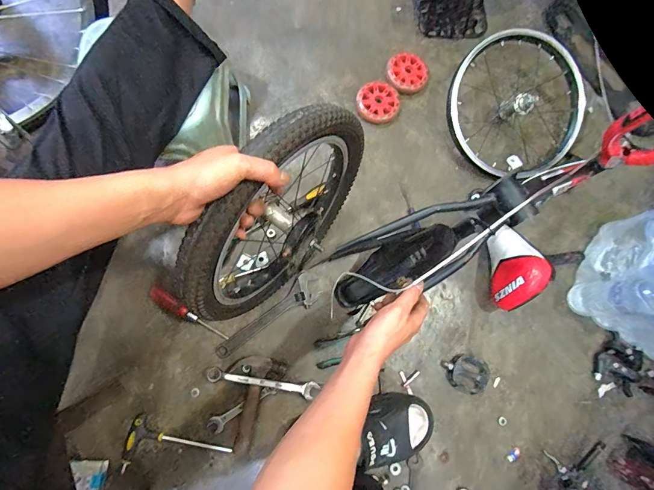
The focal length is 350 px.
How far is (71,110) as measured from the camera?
0.445 m

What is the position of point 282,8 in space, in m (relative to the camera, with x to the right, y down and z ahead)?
(-0.113, -0.596, 0.885)

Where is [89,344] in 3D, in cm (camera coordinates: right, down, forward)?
(-46.9, 19.6, 69.5)

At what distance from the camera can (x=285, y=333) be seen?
0.722 meters

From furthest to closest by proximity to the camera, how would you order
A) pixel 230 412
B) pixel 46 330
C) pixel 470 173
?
1. pixel 470 173
2. pixel 230 412
3. pixel 46 330

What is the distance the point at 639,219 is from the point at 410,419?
0.610m

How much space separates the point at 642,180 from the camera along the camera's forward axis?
2.771 ft

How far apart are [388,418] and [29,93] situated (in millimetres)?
1025

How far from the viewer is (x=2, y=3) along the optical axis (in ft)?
1.791

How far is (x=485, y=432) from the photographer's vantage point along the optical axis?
0.712 m

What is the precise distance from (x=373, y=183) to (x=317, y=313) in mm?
322

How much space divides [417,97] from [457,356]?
1.966ft

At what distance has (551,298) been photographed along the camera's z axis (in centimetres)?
76.0

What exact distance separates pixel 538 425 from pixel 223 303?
0.683 metres

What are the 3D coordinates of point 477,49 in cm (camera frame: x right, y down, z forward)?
(32.2, -41.8, 75.1)

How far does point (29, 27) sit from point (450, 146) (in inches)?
38.62

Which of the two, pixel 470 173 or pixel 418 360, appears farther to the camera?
pixel 470 173

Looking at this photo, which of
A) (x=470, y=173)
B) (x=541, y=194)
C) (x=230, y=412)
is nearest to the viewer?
(x=541, y=194)

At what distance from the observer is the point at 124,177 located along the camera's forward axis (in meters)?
0.323

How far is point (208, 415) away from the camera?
677 mm

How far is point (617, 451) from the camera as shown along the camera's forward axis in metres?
0.713

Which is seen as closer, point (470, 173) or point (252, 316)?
point (252, 316)

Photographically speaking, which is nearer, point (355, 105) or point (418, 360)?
point (418, 360)
